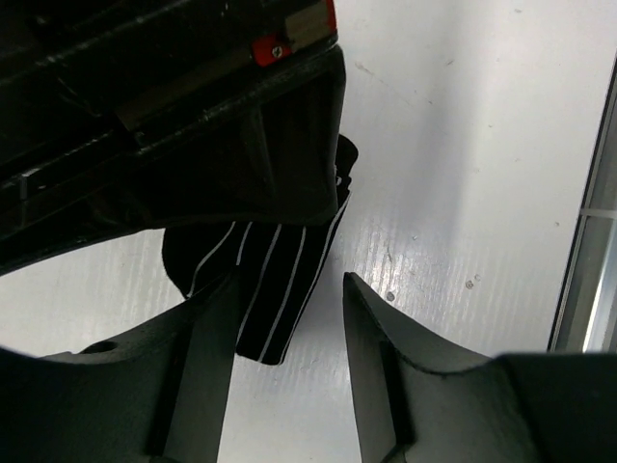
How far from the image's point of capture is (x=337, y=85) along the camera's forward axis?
0.094m

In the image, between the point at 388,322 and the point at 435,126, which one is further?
the point at 435,126

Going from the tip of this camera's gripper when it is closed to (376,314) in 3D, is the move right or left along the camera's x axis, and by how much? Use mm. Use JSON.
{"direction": "right", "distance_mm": 24}

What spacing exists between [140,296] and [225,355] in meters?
0.084

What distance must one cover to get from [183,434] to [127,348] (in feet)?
0.078

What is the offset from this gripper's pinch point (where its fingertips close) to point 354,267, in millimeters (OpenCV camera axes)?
(28, -2, 32)

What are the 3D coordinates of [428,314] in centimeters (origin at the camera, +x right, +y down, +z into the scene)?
(5.9, 3.9, 18.3)

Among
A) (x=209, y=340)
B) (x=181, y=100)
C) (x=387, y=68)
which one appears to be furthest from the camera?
(x=387, y=68)

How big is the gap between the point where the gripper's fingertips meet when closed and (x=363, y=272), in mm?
46

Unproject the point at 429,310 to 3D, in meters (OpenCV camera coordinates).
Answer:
(0.060, 0.037, 0.183)

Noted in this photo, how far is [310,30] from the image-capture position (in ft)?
0.246

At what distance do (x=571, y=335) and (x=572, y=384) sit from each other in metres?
0.192

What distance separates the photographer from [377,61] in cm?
17.3

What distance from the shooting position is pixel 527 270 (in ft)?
0.598

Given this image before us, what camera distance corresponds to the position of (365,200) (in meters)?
0.178

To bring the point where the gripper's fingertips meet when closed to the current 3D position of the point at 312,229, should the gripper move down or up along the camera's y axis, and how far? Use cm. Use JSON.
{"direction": "up", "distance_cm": 2.0}

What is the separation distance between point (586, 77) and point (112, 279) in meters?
0.243

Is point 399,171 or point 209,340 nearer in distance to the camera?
point 209,340

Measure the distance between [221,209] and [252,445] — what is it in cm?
13.5

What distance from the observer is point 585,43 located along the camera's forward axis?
174 mm

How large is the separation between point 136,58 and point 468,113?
157 millimetres

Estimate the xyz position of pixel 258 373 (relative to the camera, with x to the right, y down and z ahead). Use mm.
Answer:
(-24, 68, 184)

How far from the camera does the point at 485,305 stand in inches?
7.22

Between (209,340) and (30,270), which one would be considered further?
(30,270)

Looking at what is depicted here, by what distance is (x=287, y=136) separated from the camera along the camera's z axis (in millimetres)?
106

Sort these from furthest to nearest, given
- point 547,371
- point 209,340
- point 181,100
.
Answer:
point 209,340, point 181,100, point 547,371

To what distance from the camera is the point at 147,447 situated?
0.068 metres
